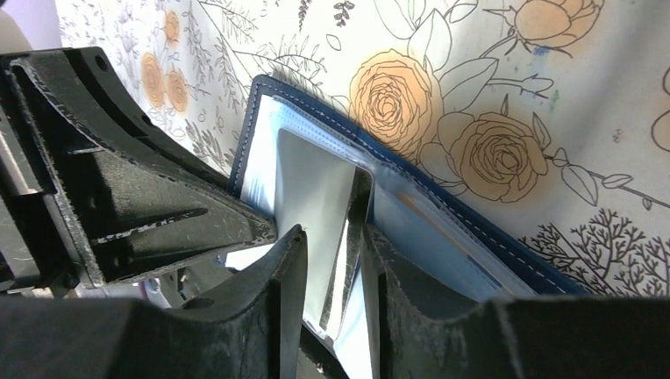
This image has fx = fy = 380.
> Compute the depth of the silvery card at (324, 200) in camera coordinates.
6.1 in
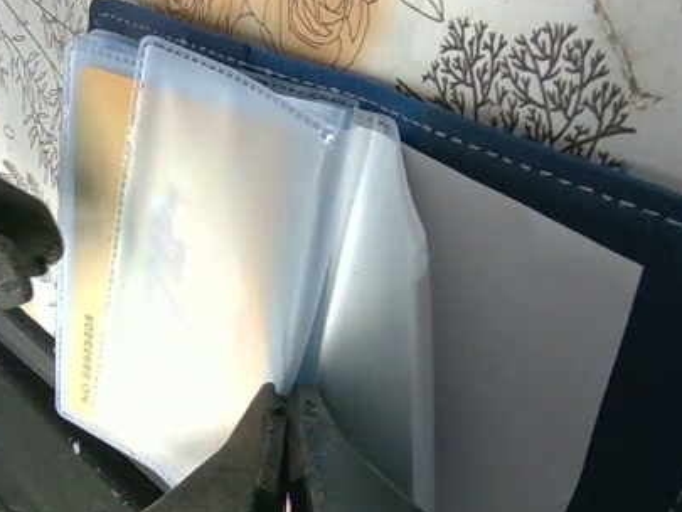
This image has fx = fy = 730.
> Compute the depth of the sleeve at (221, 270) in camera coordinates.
5.7 in
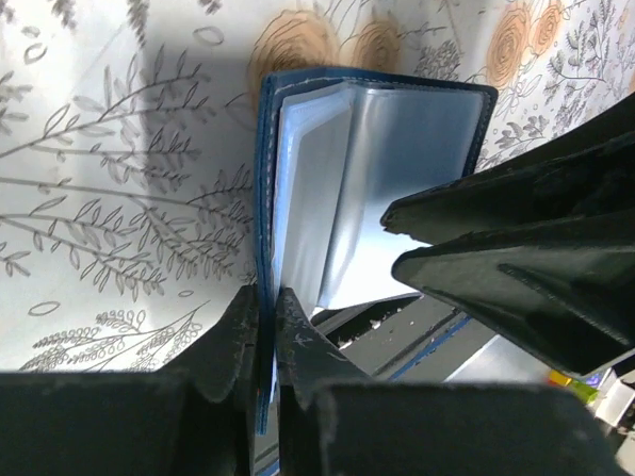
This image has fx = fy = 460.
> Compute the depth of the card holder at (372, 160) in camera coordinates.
6.8 in
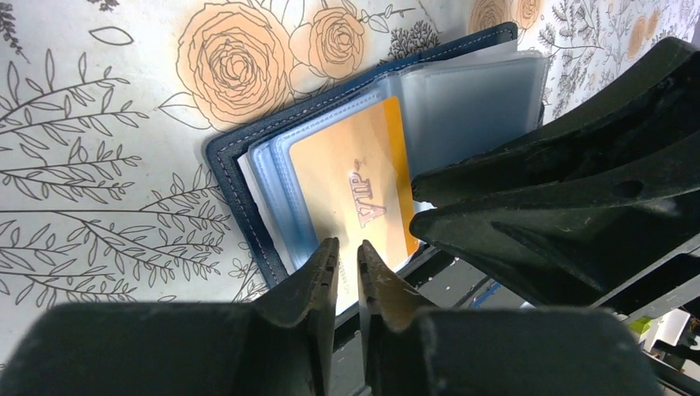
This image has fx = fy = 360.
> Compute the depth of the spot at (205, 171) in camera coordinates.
4.7 in
